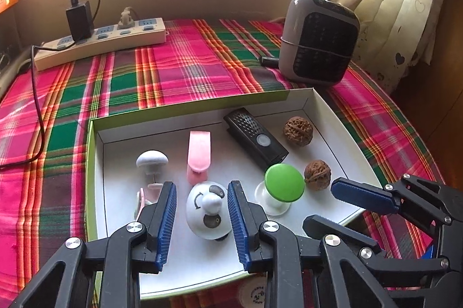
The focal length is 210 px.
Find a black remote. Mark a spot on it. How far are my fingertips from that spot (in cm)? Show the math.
Where the fingertips would meet: at (200, 188), depth: about 13.1 cm
Black remote: at (255, 138), depth: about 17.7 cm
Ahead = object depth - fingertip depth = 17.7 - 13.1 = 4.6 cm
Right of the fingertips: about 4.8 cm
Down from the fingertips: about -3.1 cm
Distance = sqrt(ahead^2 + right^2 + down^2) = sqrt(4.6^2 + 4.8^2 + (-3.1)^2) = 7.3 cm
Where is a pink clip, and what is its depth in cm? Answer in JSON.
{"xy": [198, 156], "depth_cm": 16.0}
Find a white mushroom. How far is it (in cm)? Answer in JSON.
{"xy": [152, 161], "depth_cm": 15.7}
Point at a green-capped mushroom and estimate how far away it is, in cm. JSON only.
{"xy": [284, 183], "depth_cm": 14.1}
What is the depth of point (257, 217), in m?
0.087
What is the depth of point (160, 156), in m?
0.160
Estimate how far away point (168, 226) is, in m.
0.089
